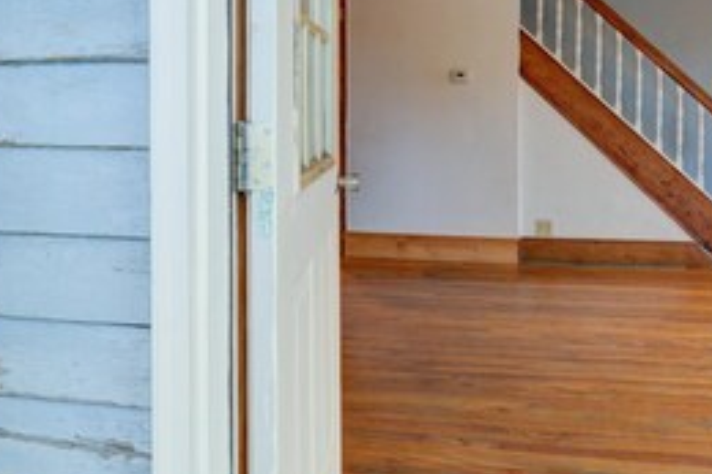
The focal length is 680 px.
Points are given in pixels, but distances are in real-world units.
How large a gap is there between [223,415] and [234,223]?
28cm

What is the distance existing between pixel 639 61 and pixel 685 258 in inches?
55.9

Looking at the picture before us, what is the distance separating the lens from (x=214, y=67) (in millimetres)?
964

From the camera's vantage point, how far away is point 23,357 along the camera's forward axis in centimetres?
110

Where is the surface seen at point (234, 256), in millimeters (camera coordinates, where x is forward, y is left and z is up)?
(1064, 183, -19)

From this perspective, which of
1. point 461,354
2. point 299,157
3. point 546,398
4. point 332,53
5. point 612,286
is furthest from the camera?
point 612,286

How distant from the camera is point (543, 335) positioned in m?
3.38

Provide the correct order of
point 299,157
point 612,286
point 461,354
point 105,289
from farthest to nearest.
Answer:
point 612,286
point 461,354
point 299,157
point 105,289

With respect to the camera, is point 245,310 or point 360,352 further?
point 360,352

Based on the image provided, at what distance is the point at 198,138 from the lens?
0.96m

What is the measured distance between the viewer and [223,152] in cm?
100

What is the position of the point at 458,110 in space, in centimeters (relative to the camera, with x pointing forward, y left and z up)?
(471, -74, 93)

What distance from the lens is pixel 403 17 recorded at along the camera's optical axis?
4.67 metres

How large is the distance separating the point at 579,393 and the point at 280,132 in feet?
6.82

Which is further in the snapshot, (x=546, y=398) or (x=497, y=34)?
(x=497, y=34)

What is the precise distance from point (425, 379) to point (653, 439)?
0.91 metres

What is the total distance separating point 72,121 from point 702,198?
4503 mm

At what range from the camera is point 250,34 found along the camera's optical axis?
1.02 metres

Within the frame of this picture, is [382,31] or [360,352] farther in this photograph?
[382,31]

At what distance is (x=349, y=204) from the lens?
5074 mm

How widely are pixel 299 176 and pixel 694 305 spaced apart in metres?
3.21

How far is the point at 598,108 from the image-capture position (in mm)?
4597

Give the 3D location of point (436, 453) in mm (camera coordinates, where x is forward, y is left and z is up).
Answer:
(2321, -271, -676)
